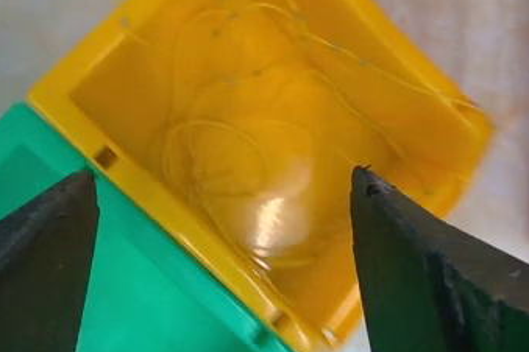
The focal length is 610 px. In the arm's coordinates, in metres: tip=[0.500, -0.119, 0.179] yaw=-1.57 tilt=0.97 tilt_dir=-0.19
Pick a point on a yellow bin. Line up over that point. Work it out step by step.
Yellow bin: at (228, 98)
Going straight down, the gripper lands at: (143, 170)
Offset right in the picture ≈ 0.042 m
Offset up in the picture ≈ 0.035 m
Picture right, in the arm's axes = (cos(yaw), sin(yaw)) = (cos(-1.57), sin(-1.57)) = (0.001, -1.000)
Picture up, in the arm's axes = (-sin(yaw), cos(yaw)) = (1.000, 0.001)
Move = offset right * picture right + offset up * picture up = 0.042 * (0.001, -1.000) + 0.035 * (1.000, 0.001) = (0.035, -0.042) m
Target = tip + move = (0.500, -0.119) + (0.035, -0.042) = (0.535, -0.161) m
Length of the move = sqrt(0.035^2 + (-0.042)^2) = 0.055 m
Lined up before moving (within 0.02 m)? 0.055 >= 0.02, so no
